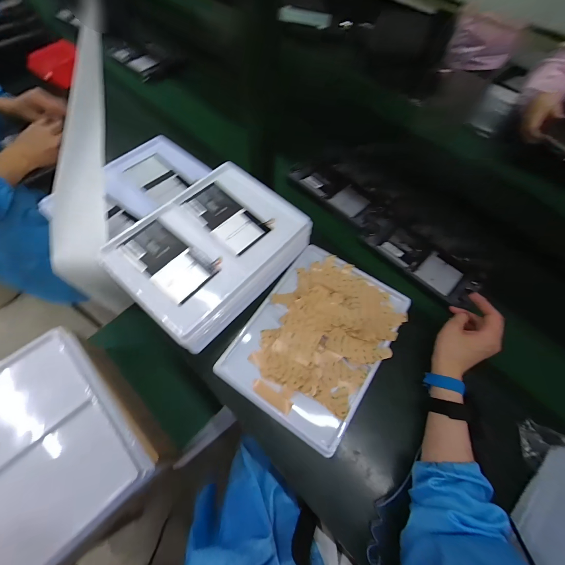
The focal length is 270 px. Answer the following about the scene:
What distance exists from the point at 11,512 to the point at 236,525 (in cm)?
38.8

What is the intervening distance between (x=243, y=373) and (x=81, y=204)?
43.7cm

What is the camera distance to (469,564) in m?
0.29

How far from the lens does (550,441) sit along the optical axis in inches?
17.53

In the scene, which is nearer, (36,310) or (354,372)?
(354,372)

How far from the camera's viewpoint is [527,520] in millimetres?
506

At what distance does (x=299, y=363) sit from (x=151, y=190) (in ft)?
1.69

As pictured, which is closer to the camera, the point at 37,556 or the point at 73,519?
the point at 37,556

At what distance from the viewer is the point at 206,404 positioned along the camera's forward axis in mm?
672

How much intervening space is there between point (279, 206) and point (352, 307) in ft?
0.82

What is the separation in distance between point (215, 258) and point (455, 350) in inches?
17.55

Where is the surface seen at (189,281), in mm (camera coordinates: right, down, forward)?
(-164, -1, 485)

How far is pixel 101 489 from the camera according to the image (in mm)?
578

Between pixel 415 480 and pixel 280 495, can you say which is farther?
pixel 280 495

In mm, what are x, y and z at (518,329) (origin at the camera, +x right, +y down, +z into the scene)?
(545, 109, 633)

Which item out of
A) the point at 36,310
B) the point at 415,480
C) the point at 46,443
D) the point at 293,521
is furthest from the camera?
the point at 36,310

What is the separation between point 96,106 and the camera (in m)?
0.52

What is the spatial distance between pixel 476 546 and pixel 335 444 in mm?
190

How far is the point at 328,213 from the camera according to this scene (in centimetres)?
67.5

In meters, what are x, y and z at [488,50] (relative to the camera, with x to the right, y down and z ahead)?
(1.123, -1.266, 1.497)

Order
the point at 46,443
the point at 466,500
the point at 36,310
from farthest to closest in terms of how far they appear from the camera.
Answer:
the point at 36,310
the point at 46,443
the point at 466,500

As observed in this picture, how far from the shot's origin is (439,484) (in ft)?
1.21

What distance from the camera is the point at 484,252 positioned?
81.2 centimetres
